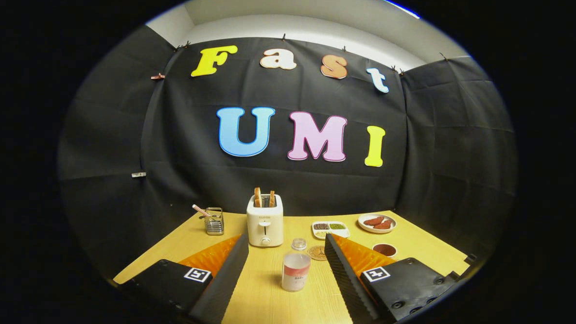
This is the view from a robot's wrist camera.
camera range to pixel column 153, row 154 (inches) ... 27.1
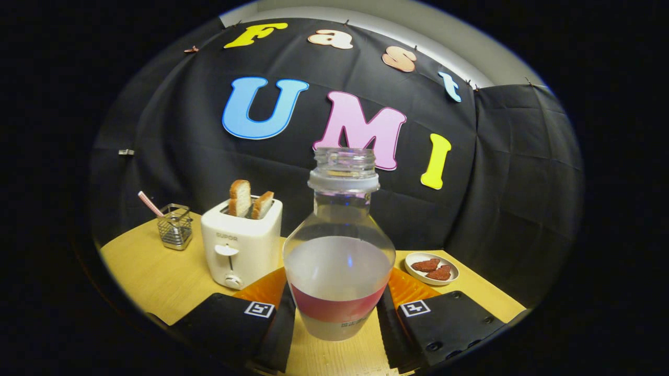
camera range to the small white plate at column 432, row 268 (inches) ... 17.1
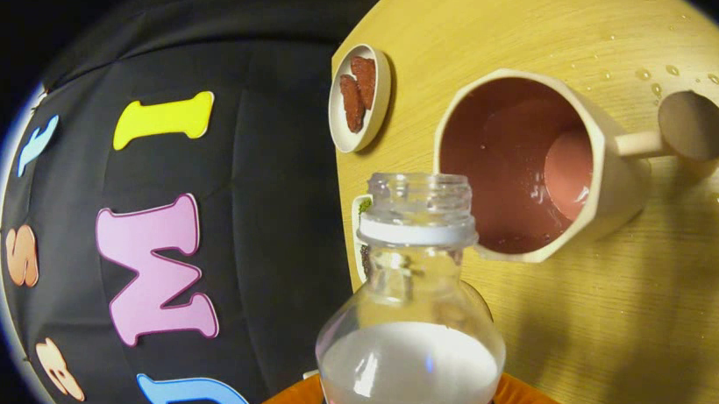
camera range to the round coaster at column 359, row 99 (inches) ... 16.8
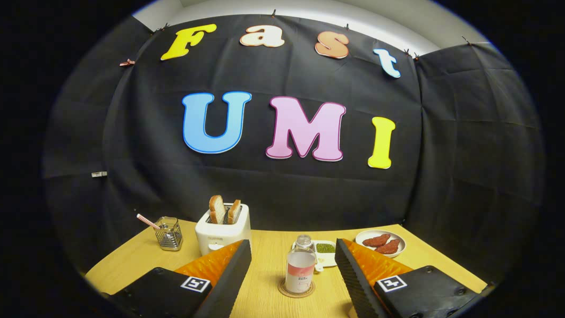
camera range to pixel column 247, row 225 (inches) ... 18.4
